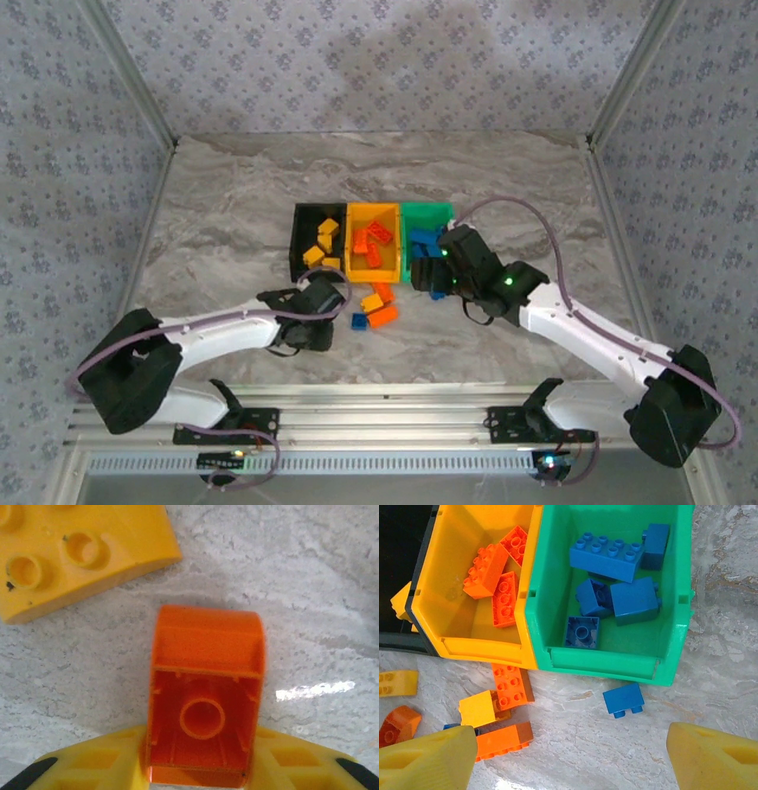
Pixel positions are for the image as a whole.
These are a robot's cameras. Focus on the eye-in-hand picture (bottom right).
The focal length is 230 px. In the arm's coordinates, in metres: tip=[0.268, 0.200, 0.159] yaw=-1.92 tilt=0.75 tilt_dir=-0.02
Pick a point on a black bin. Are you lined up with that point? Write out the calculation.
Black bin: pixel (399, 641)
Where the gripper would land if lowered straight down: (613, 719)
Gap right in the picture ≈ -0.240 m
Gap up in the picture ≈ 0.092 m
Picture right, in the arm's axes = (cos(yaw), sin(yaw)) = (cos(-1.92), sin(-1.92)) = (-0.342, -0.940)
Picture up, in the arm's axes = (-sin(yaw), cos(yaw)) = (0.940, -0.342)
Move = gap right * picture right + gap up * picture up = -0.240 * (-0.342, -0.940) + 0.092 * (0.940, -0.342) = (0.169, 0.194) m
Target = tip + move = (0.268, 0.200) + (0.169, 0.194) = (0.437, 0.394) m
Distance to move = sqrt(0.169^2 + 0.194^2) = 0.257 m
Lined up (within 0.02 m)? 0.257 >= 0.02, so no
